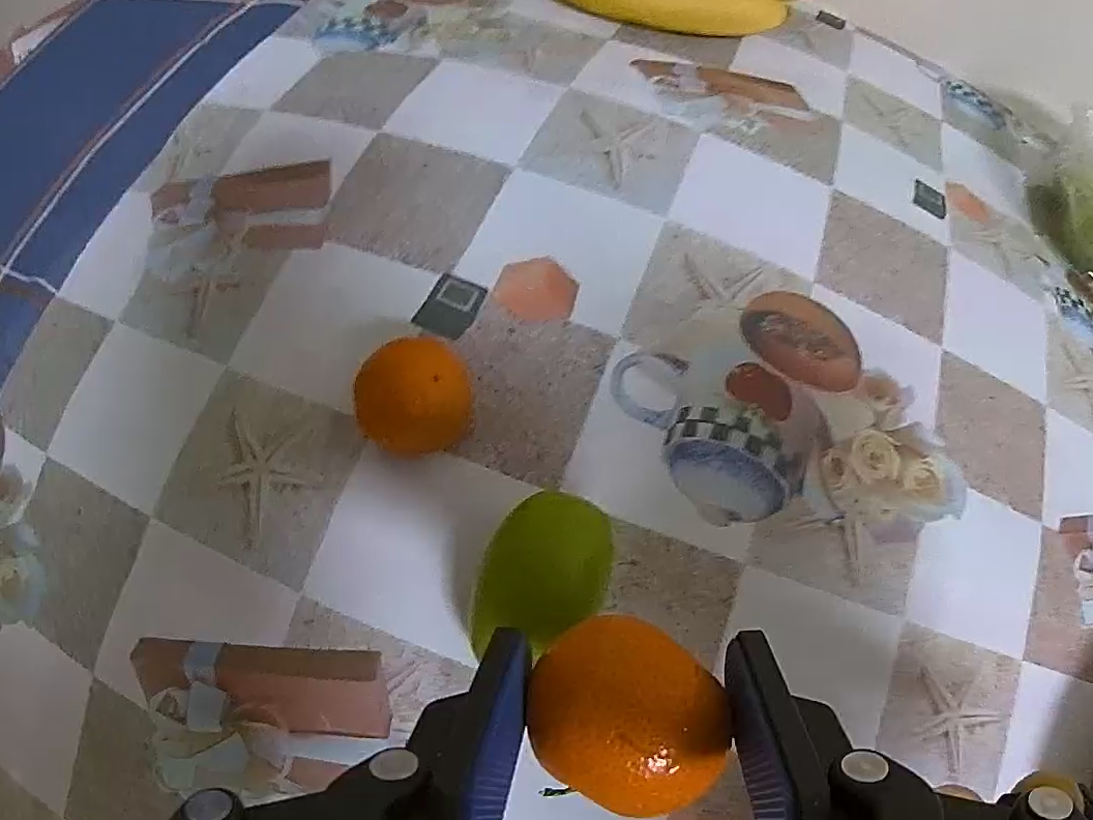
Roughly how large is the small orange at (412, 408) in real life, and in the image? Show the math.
Real size ≈ 3.5 cm
Edges: (412, 338), (412, 455)
Size in pixels = 455 − 338 = 117 px
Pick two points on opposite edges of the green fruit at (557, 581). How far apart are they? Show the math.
Real size ≈ 3.5 cm
Edges: (482, 568), (607, 590)
Size in pixels = √((607 − 482)² + (590 − 568)²) = 127 px
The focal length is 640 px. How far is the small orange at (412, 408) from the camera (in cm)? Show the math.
Distance from the camera = focal length × real size ÷ size in pixels = 640 × 3.5 ÷ 117 = 19.1 cm
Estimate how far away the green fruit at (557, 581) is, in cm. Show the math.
Distance from the camera = focal length × real size ÷ size in pixels = 640 × 3.5 ÷ 127 = 17.6 cm
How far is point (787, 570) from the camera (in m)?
0.213
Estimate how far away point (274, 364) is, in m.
0.203
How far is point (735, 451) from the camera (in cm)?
22.2
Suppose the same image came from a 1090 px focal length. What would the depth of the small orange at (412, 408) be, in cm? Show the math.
Distance from the camera = focal length × real size ÷ size in pixels = 1090 × 3.5 ÷ 117 = 32.6 cm
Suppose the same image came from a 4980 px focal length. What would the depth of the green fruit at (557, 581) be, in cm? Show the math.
Distance from the camera = focal length × real size ÷ size in pixels = 4980 × 3.5 ÷ 127 = 137.2 cm
